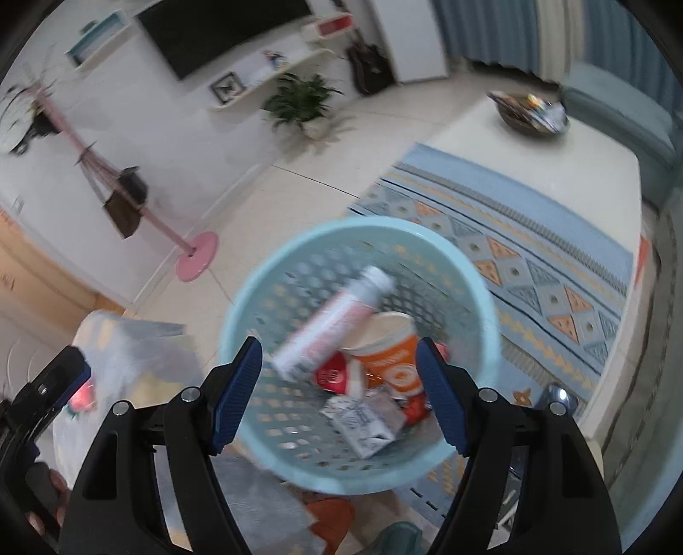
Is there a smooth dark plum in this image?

No.

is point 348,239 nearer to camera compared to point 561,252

Yes.

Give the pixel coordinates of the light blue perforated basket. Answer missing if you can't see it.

239,308

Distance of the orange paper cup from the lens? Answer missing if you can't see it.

28.2 centimeters.

